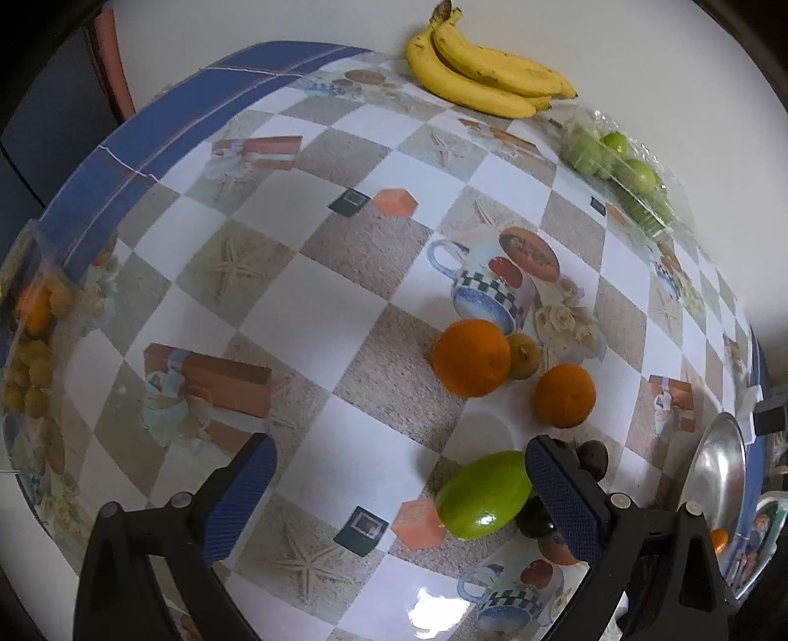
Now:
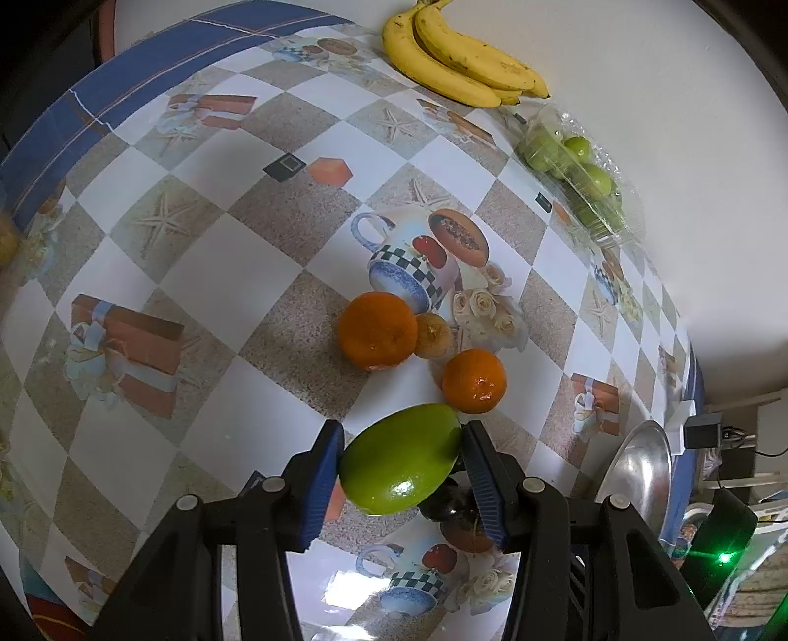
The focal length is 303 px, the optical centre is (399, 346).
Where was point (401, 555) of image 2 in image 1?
[500, 575]
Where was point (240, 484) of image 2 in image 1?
[342, 520]
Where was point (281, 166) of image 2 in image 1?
[346, 202]
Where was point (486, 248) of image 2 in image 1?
[556, 261]
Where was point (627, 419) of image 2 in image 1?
[702, 415]
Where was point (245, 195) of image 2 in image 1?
[315, 234]
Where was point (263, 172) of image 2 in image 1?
[328, 209]
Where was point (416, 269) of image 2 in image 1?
[497, 291]
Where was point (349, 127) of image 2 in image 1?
[403, 156]
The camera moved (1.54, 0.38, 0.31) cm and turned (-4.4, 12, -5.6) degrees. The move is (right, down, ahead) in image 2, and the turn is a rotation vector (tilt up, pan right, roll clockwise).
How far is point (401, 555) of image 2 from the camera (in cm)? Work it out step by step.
Same point in image 1: (500, 575)
Lens distortion: too large to triangulate
Estimated depth ≈ 14.7 cm
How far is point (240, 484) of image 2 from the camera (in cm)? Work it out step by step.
Same point in image 1: (342, 520)
Lens distortion: too large to triangulate
Estimated depth ≈ 12.6 cm
